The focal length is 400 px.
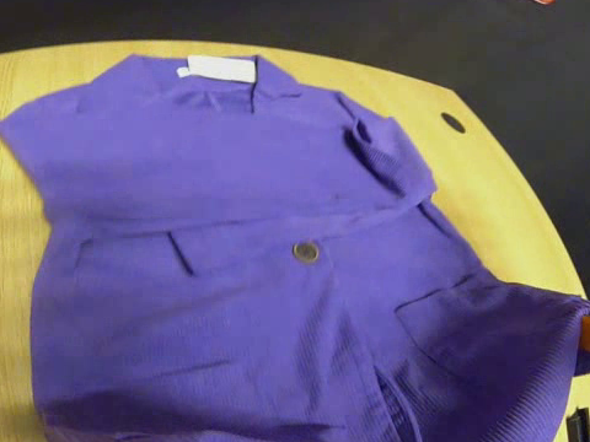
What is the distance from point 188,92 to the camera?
428 millimetres

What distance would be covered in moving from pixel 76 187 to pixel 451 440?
15.49 inches

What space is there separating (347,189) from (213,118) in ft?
0.536

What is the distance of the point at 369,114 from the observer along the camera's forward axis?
21.68 inches

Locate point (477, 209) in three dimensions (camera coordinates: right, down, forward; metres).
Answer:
(0.270, -0.035, 0.541)

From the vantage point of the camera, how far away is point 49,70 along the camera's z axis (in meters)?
0.396

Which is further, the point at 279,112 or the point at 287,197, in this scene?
the point at 279,112

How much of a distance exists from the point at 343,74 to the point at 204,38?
0.732 ft

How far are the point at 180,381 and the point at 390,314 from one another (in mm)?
200

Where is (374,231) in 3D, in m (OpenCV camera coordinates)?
(0.081, 0.009, 0.398)

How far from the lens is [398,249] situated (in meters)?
0.398

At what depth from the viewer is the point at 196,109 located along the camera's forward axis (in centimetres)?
41.0

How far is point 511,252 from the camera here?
52.6cm

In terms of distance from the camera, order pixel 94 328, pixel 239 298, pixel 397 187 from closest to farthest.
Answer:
1. pixel 94 328
2. pixel 239 298
3. pixel 397 187

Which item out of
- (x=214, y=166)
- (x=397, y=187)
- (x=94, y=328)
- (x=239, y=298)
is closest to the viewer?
(x=94, y=328)

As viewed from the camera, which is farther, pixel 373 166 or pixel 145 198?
pixel 373 166

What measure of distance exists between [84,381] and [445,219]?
16.81 inches

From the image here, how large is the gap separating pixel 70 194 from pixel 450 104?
715mm

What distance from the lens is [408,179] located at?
45.7 centimetres

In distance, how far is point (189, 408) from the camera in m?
0.224

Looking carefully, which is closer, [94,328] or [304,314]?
[94,328]

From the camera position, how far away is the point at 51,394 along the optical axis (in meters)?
0.193

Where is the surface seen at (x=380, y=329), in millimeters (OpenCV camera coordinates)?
(78, 102, 328)
